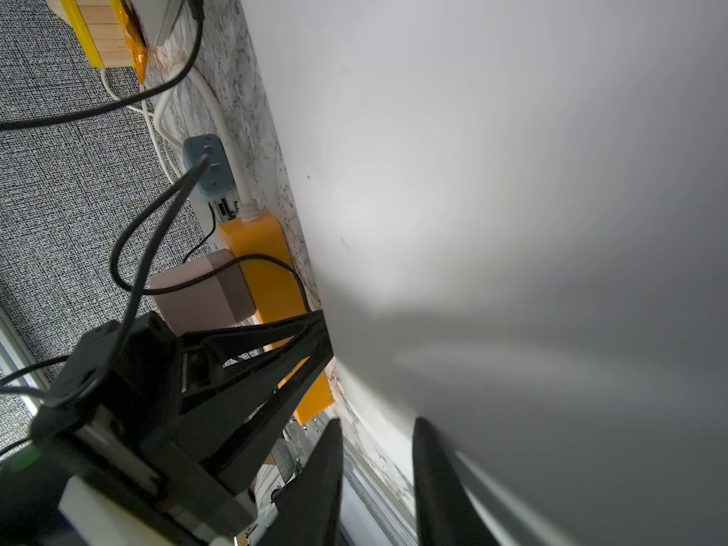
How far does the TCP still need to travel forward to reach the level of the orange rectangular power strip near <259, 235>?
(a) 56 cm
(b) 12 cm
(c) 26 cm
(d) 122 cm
(b)
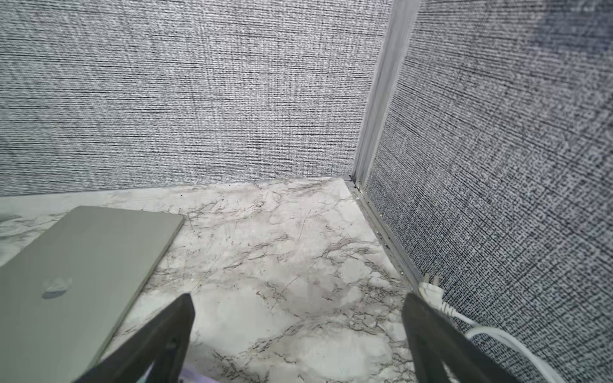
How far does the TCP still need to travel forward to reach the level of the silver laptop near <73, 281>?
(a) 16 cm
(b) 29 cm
(a)
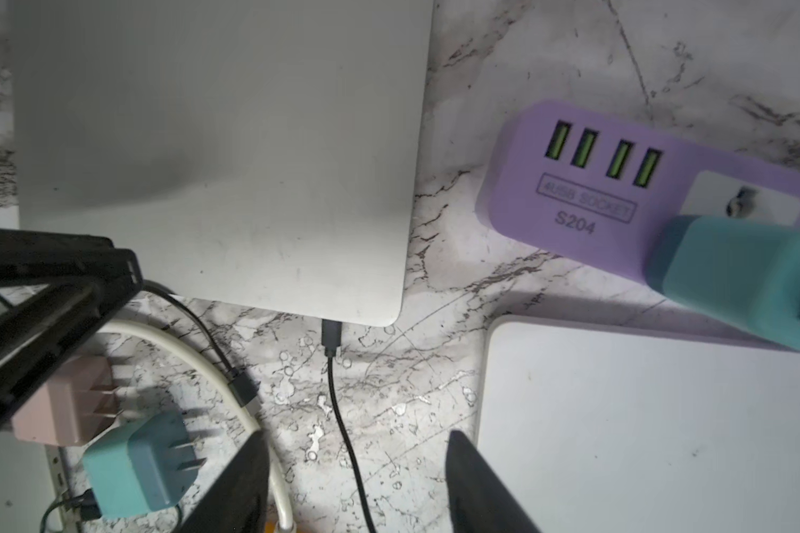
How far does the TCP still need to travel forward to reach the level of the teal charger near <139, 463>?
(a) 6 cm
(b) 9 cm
(a)
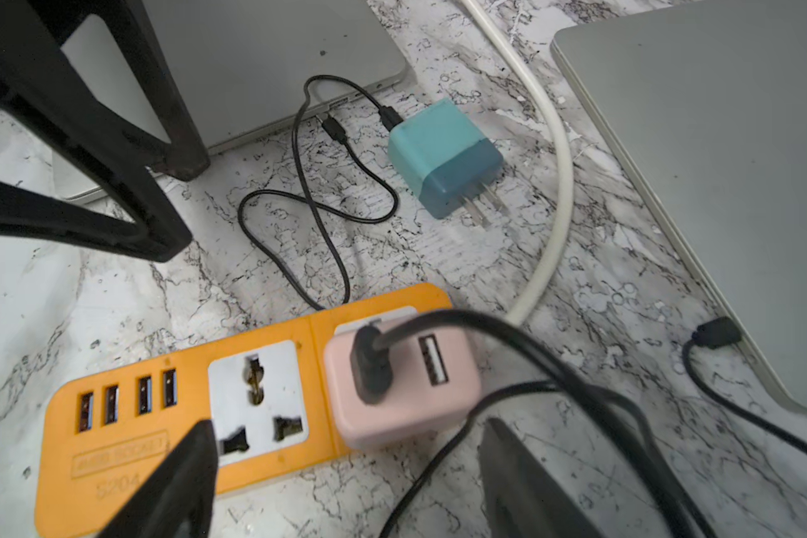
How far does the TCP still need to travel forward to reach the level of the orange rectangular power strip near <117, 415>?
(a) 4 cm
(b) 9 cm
(a)
